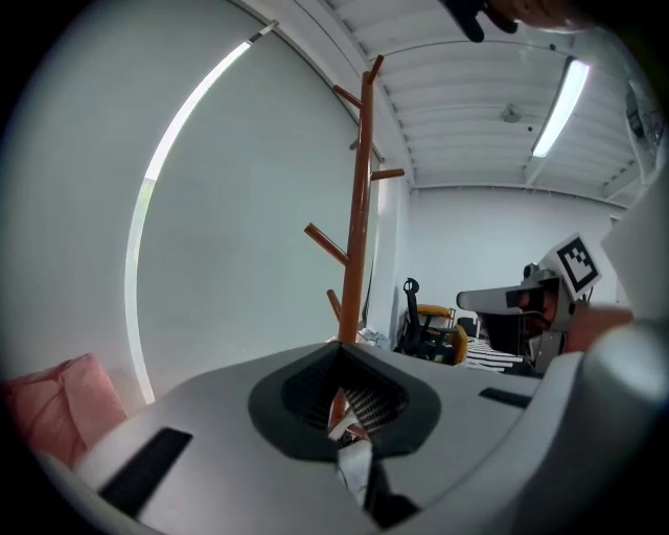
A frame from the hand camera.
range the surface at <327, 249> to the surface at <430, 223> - 112 inches
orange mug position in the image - not found
